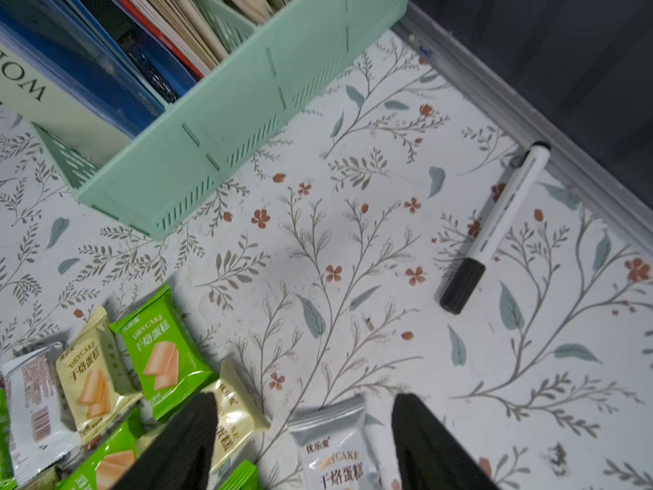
the white cookie packet at [339, 462] in-plane fingertip correction: 0.021 m right and 0.131 m down
left or right from the gripper to the pale yellow packet at [100, 392]: left
depth reading for the floral-print table cover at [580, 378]: 0.195 m
the floral-print table cover sideways distance from gripper: 0.179 m right
